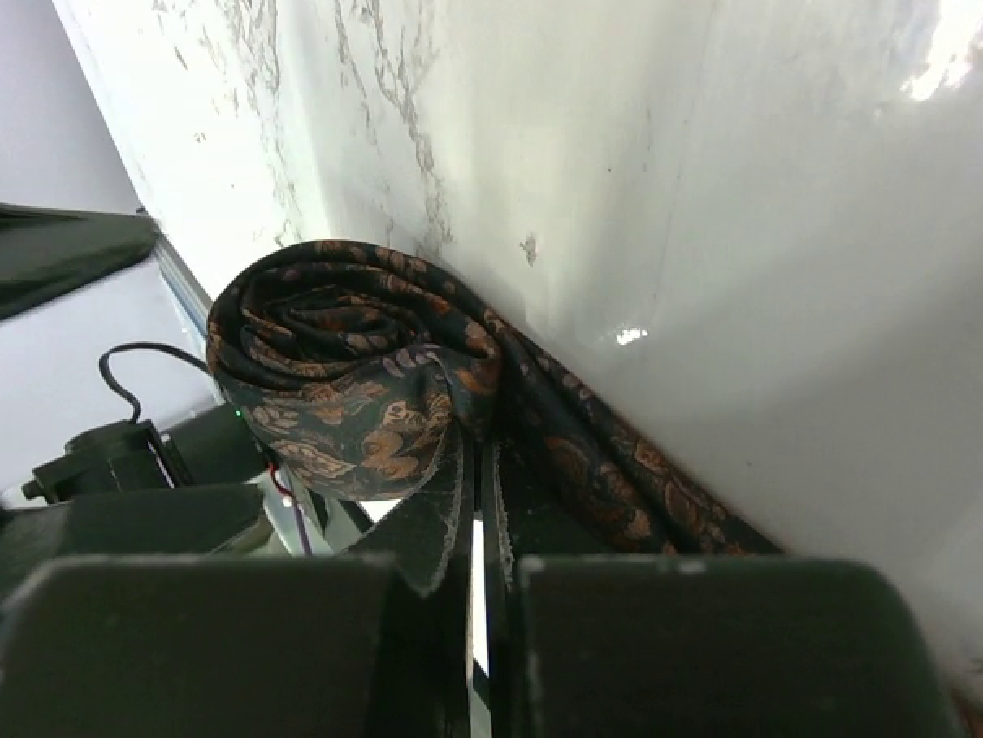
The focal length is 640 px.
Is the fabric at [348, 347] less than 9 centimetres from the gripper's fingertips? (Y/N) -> Y
